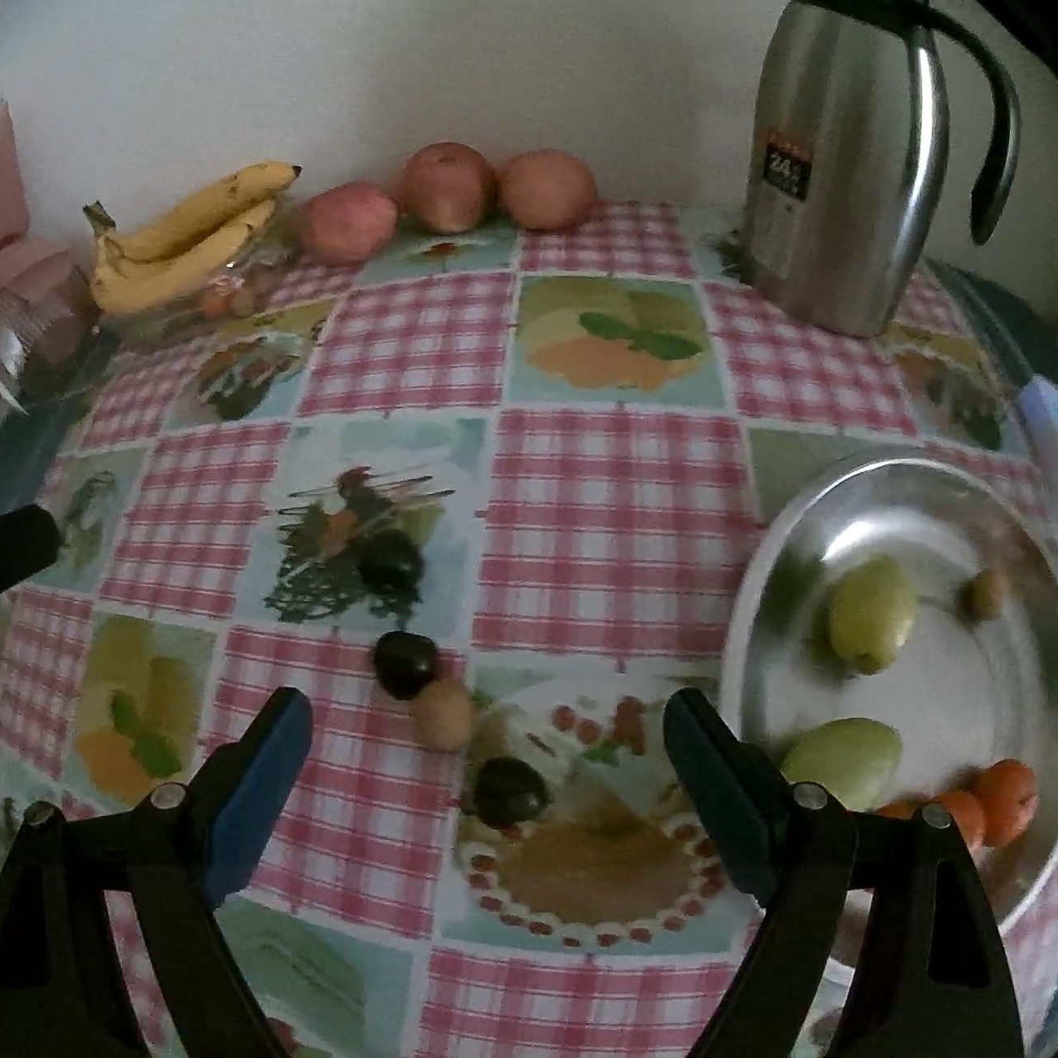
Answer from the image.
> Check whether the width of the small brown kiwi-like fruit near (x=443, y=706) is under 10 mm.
no
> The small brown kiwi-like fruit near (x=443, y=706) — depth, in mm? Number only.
170
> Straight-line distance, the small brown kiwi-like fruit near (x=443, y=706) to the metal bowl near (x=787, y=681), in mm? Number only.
135
